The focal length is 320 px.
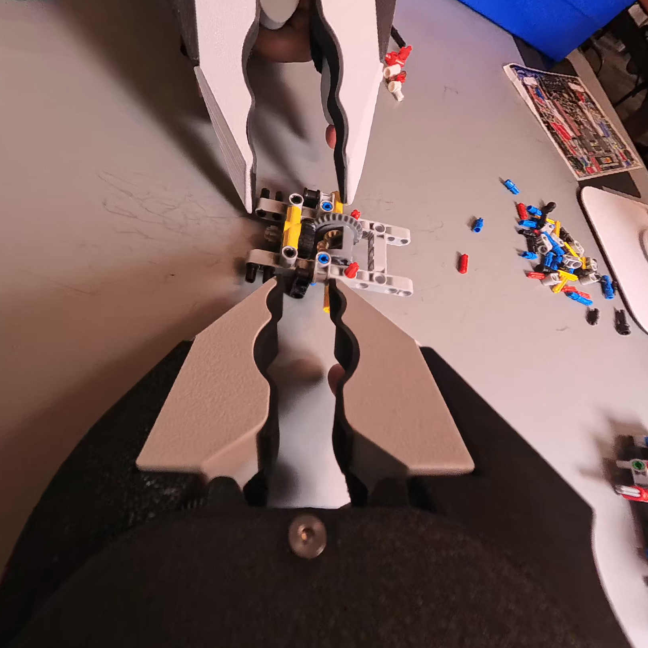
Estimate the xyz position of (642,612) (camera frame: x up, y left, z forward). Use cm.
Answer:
(-16.2, -17.8, 19.8)

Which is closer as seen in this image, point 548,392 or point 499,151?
point 548,392

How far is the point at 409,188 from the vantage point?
0.775 feet

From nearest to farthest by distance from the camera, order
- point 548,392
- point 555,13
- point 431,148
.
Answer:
point 548,392 < point 431,148 < point 555,13

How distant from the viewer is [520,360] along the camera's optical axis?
0.224 m

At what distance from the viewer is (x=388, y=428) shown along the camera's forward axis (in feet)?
0.237

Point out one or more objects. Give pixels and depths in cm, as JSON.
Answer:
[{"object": "white tray", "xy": [640, 259], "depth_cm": 34.5}, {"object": "assembly", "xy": [324, 242], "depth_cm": 16.3}, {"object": "printed sheet", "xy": [573, 121], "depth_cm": 40.9}]

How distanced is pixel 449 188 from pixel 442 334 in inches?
5.08

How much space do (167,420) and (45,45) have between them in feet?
0.698

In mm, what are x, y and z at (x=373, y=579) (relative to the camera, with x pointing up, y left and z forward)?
(-36, -7, 47)

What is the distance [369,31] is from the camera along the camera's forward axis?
141 millimetres

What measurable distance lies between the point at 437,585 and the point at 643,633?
25.3 cm

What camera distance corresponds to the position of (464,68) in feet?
1.107

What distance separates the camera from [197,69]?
0.131 m

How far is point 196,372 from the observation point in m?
0.083

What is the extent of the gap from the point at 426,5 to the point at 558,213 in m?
0.276

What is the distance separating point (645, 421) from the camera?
10.24 inches

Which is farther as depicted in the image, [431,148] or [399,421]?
[431,148]
